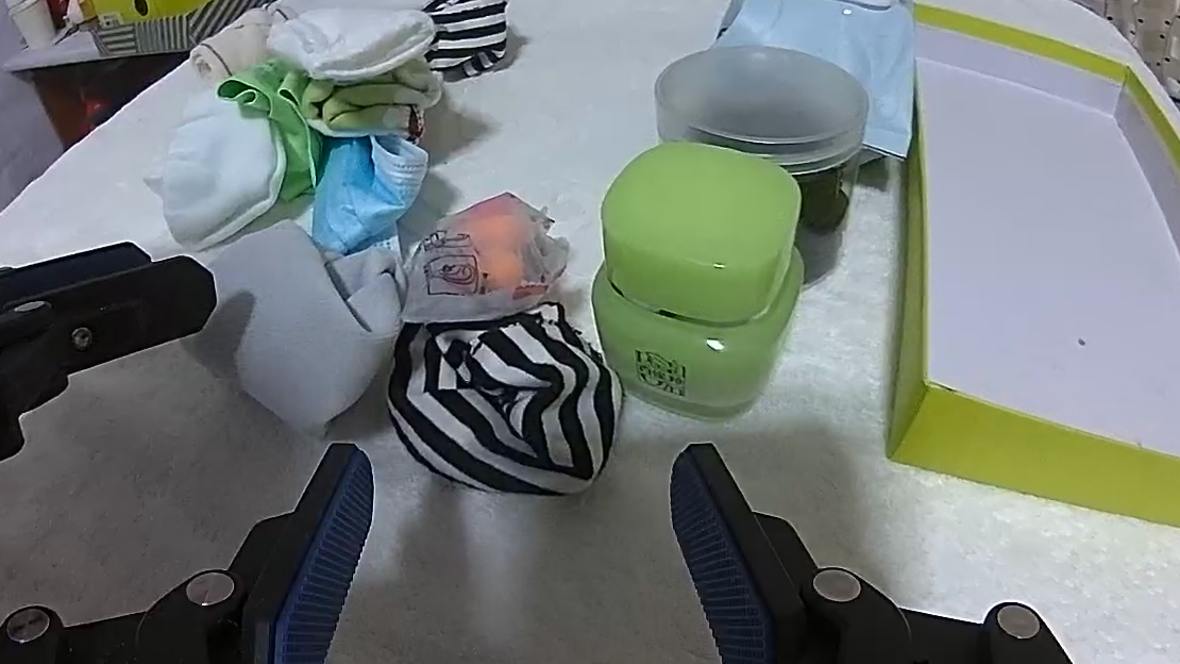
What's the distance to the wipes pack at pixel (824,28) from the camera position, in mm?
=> Approx. 217 mm.
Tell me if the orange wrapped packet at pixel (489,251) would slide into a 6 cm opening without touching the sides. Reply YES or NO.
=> YES.
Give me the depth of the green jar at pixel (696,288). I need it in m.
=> Approx. 0.143 m.
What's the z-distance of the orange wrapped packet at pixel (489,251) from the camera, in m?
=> Approx. 0.183 m.
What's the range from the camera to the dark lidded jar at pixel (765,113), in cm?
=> Approx. 17.8 cm.
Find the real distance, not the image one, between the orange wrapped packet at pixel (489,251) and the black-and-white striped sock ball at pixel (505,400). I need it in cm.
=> Approx. 4.5 cm.
